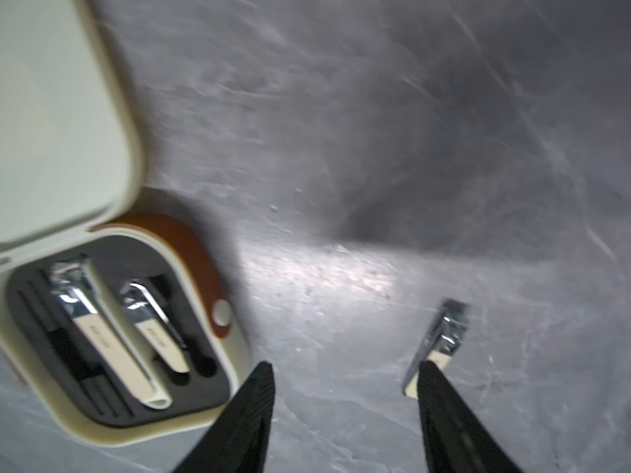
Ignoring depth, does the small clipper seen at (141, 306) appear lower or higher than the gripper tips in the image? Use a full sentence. The small clipper seen at (141, 306) is higher in the image.
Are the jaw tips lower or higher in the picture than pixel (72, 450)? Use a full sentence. The jaw tips are higher in the picture.
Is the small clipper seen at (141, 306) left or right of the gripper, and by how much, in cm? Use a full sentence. Lining my fingers up with the small clipper seen at (141, 306) takes a sideways move of 9.2 centimeters to the left.
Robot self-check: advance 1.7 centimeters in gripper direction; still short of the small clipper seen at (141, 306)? yep
